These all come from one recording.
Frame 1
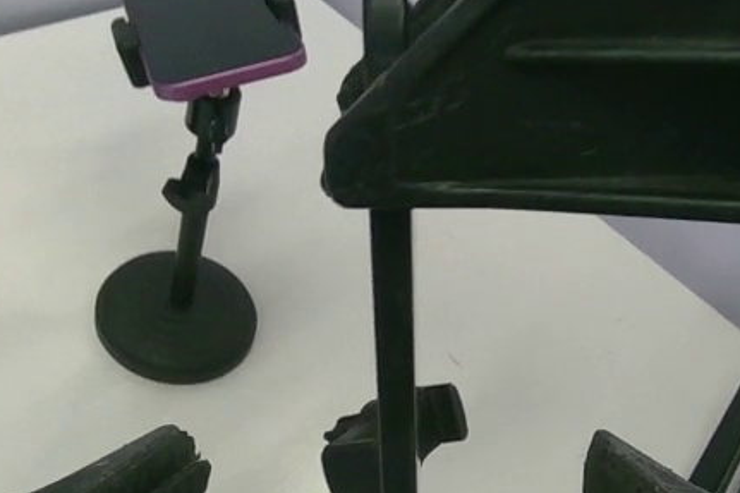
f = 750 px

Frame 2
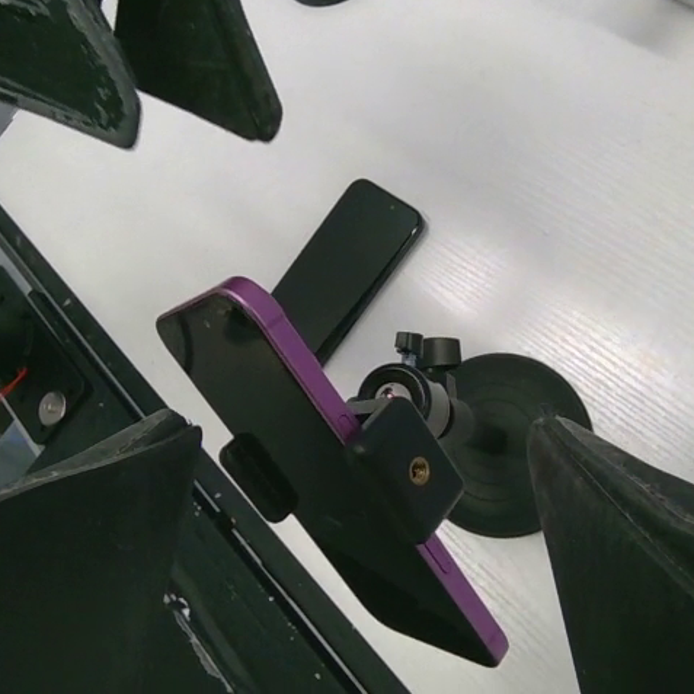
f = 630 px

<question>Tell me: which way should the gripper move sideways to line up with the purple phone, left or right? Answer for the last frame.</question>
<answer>Left</answer>
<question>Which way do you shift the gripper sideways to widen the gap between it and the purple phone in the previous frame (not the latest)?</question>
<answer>Right</answer>
